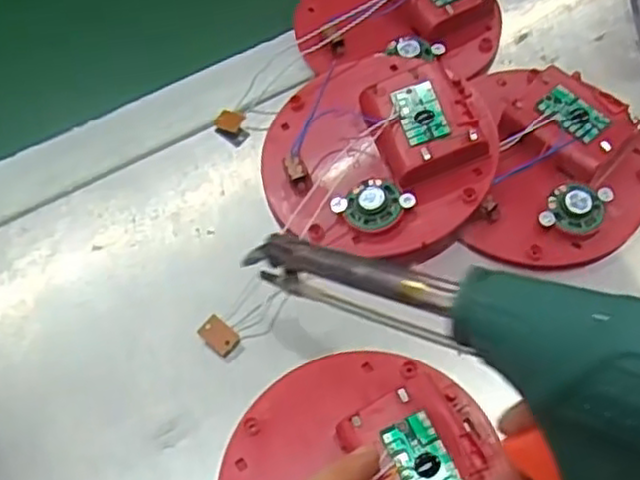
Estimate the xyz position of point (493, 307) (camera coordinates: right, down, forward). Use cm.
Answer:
(5.4, 2.1, 22.6)

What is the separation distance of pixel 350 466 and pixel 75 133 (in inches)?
10.15

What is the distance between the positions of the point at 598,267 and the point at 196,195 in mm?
213

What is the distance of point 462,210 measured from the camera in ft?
1.170

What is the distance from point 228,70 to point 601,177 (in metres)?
0.222

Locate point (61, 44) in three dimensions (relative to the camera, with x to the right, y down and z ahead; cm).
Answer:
(-30.7, -23.3, 88.2)

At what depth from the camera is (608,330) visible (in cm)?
20.3

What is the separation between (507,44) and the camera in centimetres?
43.7

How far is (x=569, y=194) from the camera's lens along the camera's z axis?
36.1 cm

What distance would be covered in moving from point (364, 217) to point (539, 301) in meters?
0.148

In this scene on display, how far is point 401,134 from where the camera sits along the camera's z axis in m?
0.367

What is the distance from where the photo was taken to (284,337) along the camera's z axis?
419mm

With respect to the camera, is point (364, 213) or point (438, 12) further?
point (438, 12)

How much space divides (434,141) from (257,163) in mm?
101

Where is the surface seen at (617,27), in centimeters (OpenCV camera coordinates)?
(18.6, -13.3, 44.4)

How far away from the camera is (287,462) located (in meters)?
0.318

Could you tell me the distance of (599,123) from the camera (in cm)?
37.3

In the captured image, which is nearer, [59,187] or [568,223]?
[568,223]

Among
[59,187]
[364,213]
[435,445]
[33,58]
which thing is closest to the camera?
[435,445]

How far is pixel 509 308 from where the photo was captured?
0.223m

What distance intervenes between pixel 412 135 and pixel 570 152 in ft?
0.271

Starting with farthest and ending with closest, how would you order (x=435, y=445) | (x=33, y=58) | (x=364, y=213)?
(x=33, y=58) → (x=364, y=213) → (x=435, y=445)

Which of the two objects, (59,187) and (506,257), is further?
(59,187)
